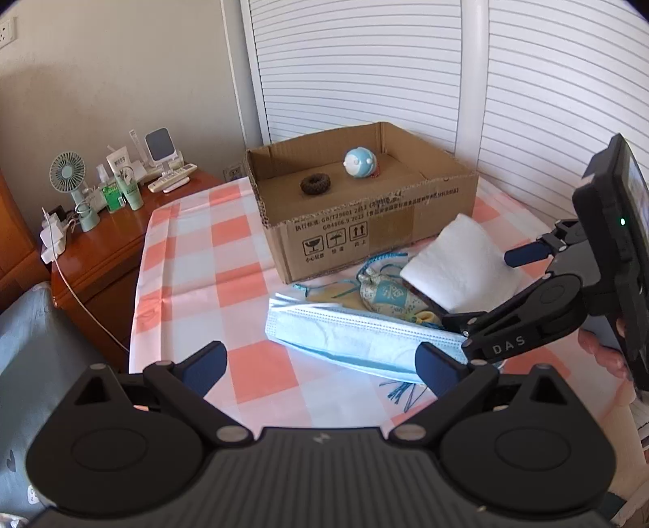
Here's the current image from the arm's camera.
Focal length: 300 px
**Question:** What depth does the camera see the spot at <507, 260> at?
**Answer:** about 0.265 metres

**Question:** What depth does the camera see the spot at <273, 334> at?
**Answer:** about 0.265 metres

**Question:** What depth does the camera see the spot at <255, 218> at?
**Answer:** about 0.427 metres

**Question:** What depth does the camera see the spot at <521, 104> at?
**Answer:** about 0.370 metres

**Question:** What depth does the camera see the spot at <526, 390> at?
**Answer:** about 0.065 metres

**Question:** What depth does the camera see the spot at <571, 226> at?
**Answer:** about 0.202 metres

